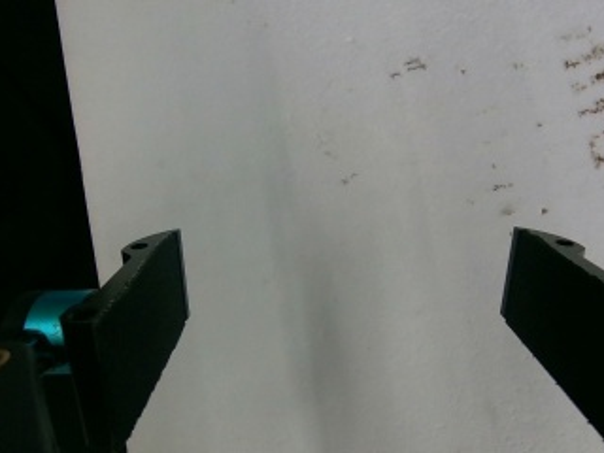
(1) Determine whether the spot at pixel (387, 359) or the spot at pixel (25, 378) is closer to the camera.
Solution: spot at pixel (25, 378)
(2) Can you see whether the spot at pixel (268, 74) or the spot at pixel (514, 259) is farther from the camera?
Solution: spot at pixel (268, 74)
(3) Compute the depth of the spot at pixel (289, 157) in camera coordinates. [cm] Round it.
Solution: 19
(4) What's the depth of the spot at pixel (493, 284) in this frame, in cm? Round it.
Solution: 17
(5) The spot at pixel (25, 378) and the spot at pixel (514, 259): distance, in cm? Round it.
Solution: 10
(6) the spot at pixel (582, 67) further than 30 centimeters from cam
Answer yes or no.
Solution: no
